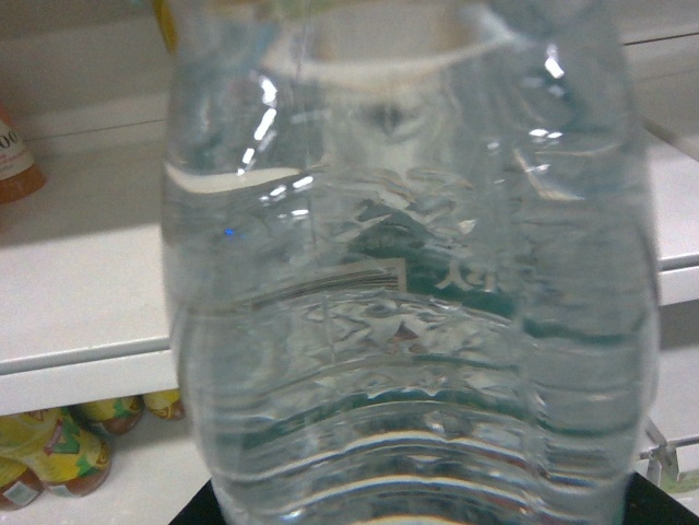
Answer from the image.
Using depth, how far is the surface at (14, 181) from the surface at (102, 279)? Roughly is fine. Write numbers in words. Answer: Twenty-one centimetres
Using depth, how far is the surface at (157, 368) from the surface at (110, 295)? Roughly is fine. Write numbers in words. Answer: Eight centimetres
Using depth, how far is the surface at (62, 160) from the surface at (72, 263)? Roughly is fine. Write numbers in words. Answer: Twenty-four centimetres
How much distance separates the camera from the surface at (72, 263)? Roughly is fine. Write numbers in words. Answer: Thirty-five centimetres
